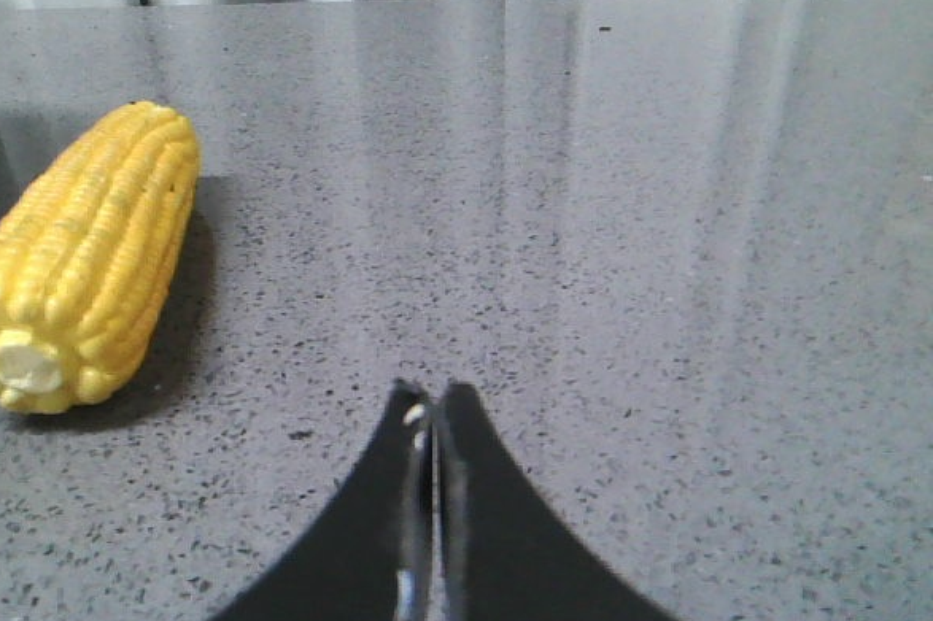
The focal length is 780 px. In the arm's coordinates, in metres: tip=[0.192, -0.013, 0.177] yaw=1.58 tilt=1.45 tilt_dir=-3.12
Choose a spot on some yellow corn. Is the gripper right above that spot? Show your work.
Yellow corn: pixel (54, 304)
Going straight down, the gripper lands: below the picture
Error right in the picture ≈ -0.093 m
Error up in the picture ≈ 0.075 m
Picture right, in the arm's axes = (cos(yaw), sin(yaw)) = (cos(1.58), sin(1.58)) = (-0.009, 1.000)
Picture up, in the arm's axes = (-sin(yaw), cos(yaw)) = (-1.000, -0.009)
Move = error right * picture right + error up * picture up = -0.093 * (-0.009, 1.000) + 0.075 * (-1.000, -0.009) = (-0.074, -0.094) m
Target = tip + move = (0.192, -0.013) + (-0.074, -0.094) = (0.118, -0.107) m
Length of the move = sqrt((-0.074)^2 + (-0.094)^2) = 0.120 m
Lined up (within 0.02 m)? 0.120 >= 0.02, so no
